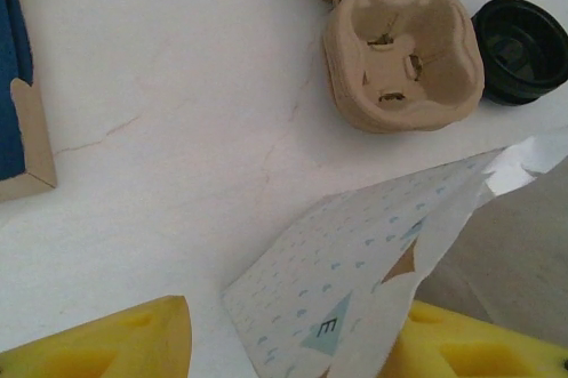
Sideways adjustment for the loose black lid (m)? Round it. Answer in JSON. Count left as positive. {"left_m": -0.21}
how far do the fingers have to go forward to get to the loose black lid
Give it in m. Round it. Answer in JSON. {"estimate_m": 0.32}
